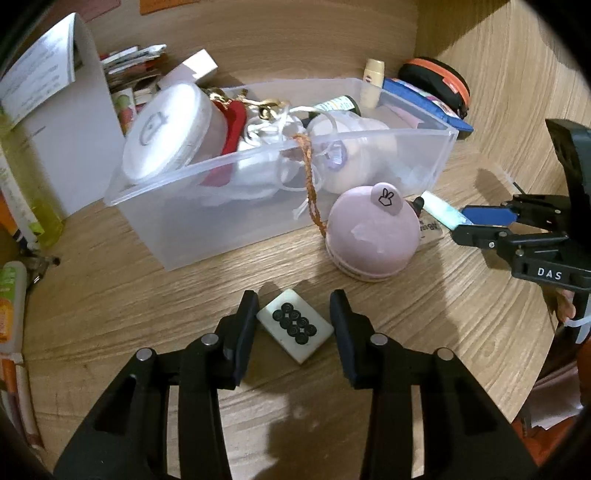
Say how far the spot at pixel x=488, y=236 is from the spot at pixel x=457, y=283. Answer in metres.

0.047

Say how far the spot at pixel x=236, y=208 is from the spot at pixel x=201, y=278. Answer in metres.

0.055

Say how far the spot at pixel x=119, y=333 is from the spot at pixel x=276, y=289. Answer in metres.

0.117

